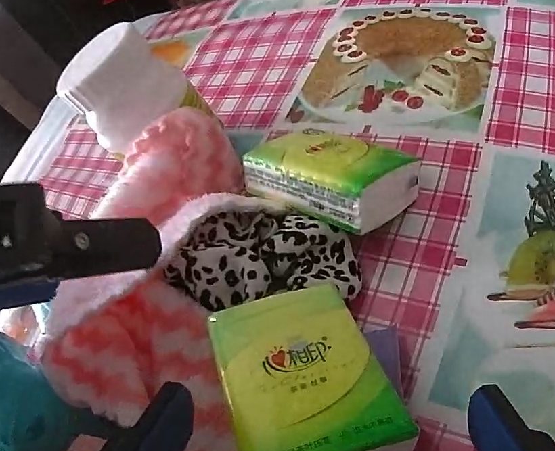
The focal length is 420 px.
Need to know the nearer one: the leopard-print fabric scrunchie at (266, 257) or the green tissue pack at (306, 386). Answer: green tissue pack
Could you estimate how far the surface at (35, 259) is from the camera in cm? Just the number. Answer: 8.3
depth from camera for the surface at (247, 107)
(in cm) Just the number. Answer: 26.8
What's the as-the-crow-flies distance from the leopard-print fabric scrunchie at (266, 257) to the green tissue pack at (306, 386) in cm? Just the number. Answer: 6.2
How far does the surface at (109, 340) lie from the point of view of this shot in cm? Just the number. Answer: 14.6
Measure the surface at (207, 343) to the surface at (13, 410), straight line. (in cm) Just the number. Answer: 7.8
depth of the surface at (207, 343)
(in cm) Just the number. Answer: 14.6
